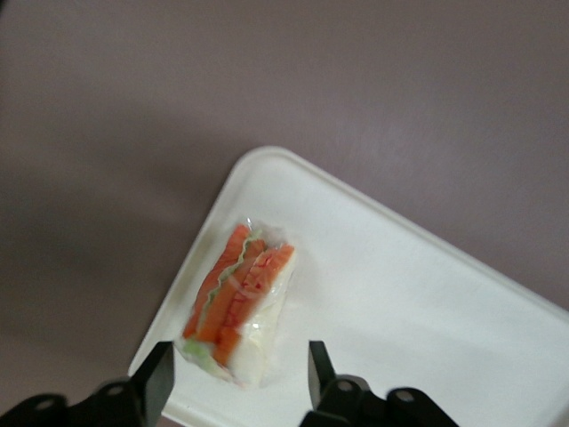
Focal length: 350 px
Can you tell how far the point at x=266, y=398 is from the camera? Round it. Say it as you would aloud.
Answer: thirty-two centimetres
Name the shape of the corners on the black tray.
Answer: The tray is white, with rounded corners.
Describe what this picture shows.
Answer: Two black gripper fingers reach toward a clear-wrapped item with orange-red, white and green parts, like a sandwich, lying on a white tray on a brownish surface.
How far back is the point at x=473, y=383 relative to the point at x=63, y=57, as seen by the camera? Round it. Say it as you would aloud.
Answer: five centimetres
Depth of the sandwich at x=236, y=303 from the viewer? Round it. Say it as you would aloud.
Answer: twenty-four centimetres
